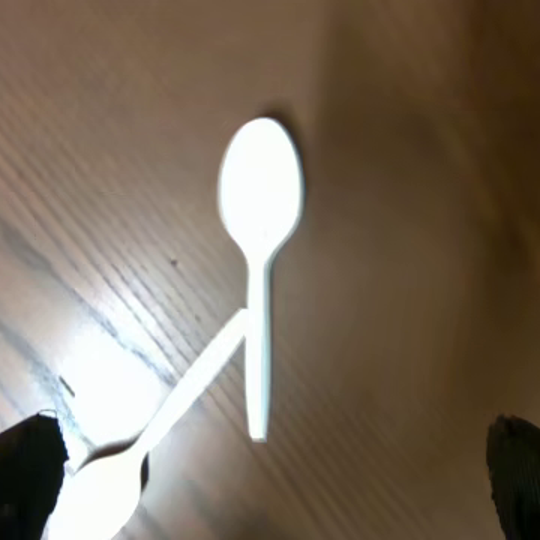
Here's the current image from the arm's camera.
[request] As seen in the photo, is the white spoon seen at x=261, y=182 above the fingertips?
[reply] Yes.
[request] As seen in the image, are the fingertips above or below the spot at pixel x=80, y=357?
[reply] Below.
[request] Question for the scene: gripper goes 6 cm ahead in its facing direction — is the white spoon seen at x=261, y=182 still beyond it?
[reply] Yes.
